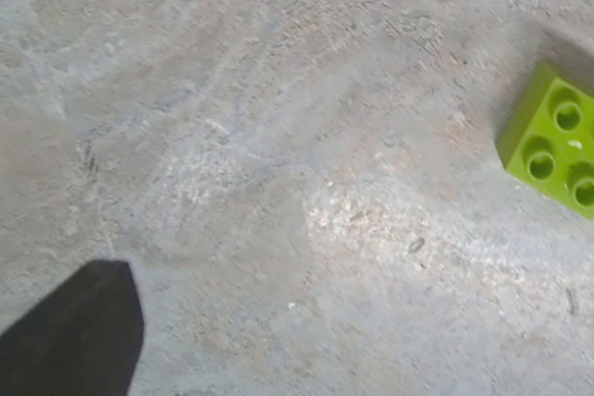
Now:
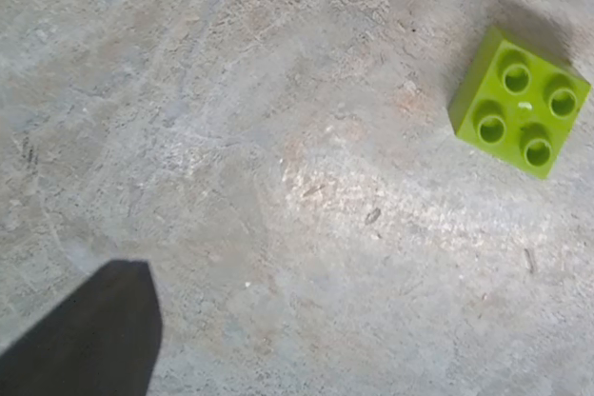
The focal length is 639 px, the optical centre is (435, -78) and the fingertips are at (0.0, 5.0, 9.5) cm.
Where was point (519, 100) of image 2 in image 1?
[570, 138]
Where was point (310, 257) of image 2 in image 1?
[353, 282]
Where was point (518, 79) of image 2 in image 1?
[569, 117]
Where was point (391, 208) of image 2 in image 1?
[435, 239]
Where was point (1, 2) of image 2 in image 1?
[74, 14]
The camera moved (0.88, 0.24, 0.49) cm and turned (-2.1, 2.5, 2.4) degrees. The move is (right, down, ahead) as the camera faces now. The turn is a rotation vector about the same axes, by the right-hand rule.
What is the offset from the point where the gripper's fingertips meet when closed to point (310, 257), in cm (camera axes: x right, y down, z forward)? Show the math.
In image 1: (353, 282)
Lens distortion: small
With the camera's turn undone = (353, 282) rotated by (2.1, -2.5, -2.4) degrees = (341, 257)
Disparity in x = 341 - 310 = 31 px
Pixels from centre = 341 - 435 = -94 px
Depth = (focal length * move right - pixels from centre * move ahead) / disparity = (639 * 0.88 - (-94) * 0.49) / 31 = (562.32 - (-46.06)) / 31 = 608.38 / 31 = 19.6 cm
Right of the camera ≈ -3.8 cm
Down from the camera ≈ 9.6 cm
From the fingertips = (right, down, depth) - fingertips = (-3.8, 9.6, 19.6) - (0.0, 5.0, 9.5) = (-3.8, 4.6, 10.1) cm
Between the fingers? no
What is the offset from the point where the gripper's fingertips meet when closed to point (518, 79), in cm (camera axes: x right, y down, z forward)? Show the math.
In image 1: (569, 117)
Lens distortion: small
With the camera's turn undone = (569, 117) rotated by (2.1, -2.5, -2.4) degrees = (546, 85)
Disparity in x = 546 - 518 = 28 px
Pixels from centre = 546 - 435 = 111 px
Depth = (focal length * move right - pixels from centre * move ahead) / disparity = (639 * 0.88 - 111 * 0.49) / 28 = (562.32 - 54.39) / 28 = 507.93 / 28 = 18.1 cm
Right of the camera ≈ 2.3 cm
Down from the camera ≈ 4.2 cm
From the fingertips = (right, down, depth) - fingertips = (2.3, 4.2, 18.1) - (0.0, 5.0, 9.5) = (2.3, -0.8, 8.6) cm
Between the fingers? no
